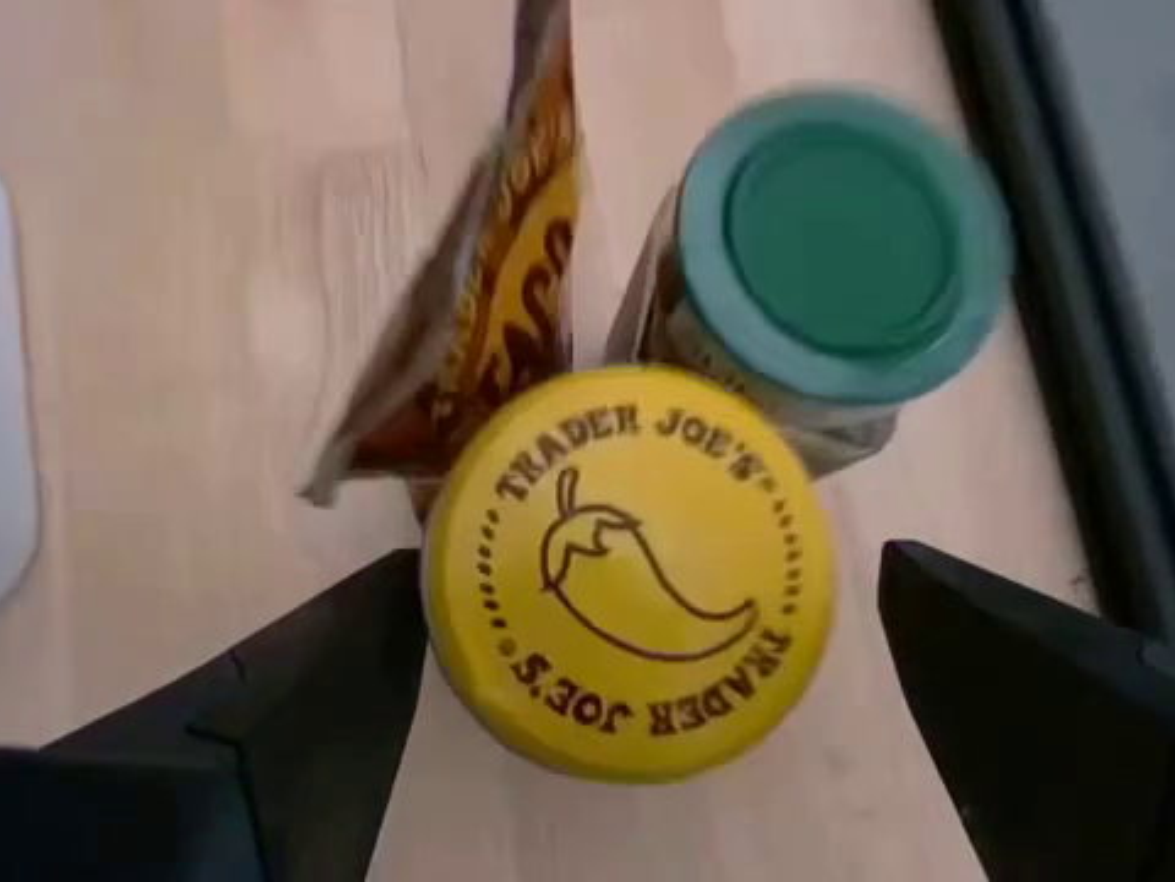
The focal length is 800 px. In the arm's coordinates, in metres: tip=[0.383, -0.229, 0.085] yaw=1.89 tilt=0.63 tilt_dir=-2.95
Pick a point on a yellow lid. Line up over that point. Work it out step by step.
Yellow lid: at (630, 574)
Spot straight below the gripper: (649, 582)
Offset right in the picture ≈ -0.007 m
Offset up in the picture ≈ -0.002 m
Picture right, in the arm's axes = (cos(yaw), sin(yaw)) = (cos(1.89), sin(1.89)) = (-0.314, 0.949)
Picture up, in the arm's axes = (-sin(yaw), cos(yaw)) = (-0.949, -0.314)
Move = offset right · picture right + offset up · picture up = -0.007 · (-0.314, 0.949) + (-0.002) · (-0.949, -0.314) = (0.004, -0.006) m
New position = tip + move = (0.383, -0.229) + (0.004, -0.006) = (0.387, -0.235) m
Length of the move = √(0.004² + (-0.006)²) = 0.007 m
Lined up before moving (within 0.02 m)? 0.007 < 0.02, so yes
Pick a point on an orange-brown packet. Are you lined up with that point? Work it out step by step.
Orange-brown packet: at (473, 344)
Spot straight below the gripper: (649, 582)
Offset right in the picture ≈ -0.024 m
Offset up in the picture ≈ 0.022 m
Picture right, in the arm's axes = (cos(yaw), sin(yaw)) = (cos(1.89), sin(1.89)) = (-0.314, 0.949)
Picture up, in the arm's axes = (-sin(yaw), cos(yaw)) = (-0.949, -0.314)
Move = offset right · picture right + offset up · picture up = -0.024 · (-0.314, 0.949) + 0.022 · (-0.949, -0.314) = (-0.013, -0.030) m
New position = tip + move = (0.383, -0.229) + (-0.013, -0.030) = (0.370, -0.259) m
Length of the move = √((-0.013)² + (-0.030)²) = 0.033 m
Lined up (within 0.02 m)? 0.033 ≥ 0.02, so no
